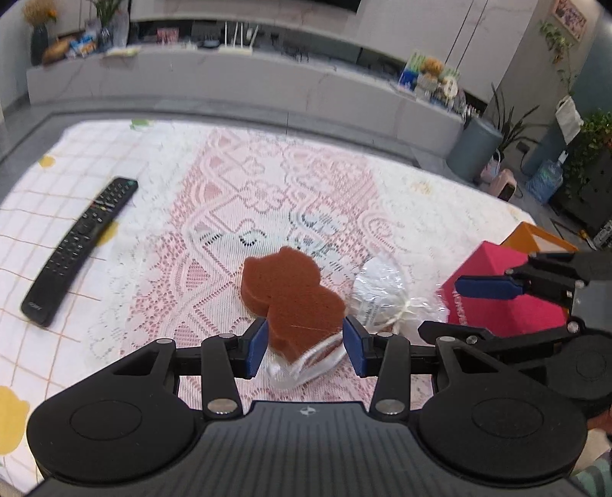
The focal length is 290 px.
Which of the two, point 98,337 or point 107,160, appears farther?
point 107,160

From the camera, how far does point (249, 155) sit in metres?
0.419

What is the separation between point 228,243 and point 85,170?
10.67 inches

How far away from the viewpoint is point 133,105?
1.218 m

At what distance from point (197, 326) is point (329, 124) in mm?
1533

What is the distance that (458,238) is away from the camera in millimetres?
425

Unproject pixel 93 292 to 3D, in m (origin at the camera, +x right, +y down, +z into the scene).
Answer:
(-0.212, 0.034, 0.222)

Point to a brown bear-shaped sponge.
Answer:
[292,298]

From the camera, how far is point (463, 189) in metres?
0.554

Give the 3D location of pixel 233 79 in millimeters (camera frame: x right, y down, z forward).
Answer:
(-402, -977, 1301)

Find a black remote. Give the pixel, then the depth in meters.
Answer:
(82,249), 0.235 meters

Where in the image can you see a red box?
[508,298]

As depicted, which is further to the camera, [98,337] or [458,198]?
[458,198]

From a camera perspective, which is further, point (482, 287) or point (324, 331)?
point (324, 331)

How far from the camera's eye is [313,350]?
21.4cm

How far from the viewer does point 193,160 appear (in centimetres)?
37.8

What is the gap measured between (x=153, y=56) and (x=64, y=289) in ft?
5.204

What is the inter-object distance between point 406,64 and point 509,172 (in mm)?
946

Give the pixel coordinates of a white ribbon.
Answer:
(314, 361)

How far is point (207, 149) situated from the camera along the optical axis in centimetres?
40.4

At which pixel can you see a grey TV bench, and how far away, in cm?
[244, 80], 131.3 cm

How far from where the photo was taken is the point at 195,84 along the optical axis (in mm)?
1296
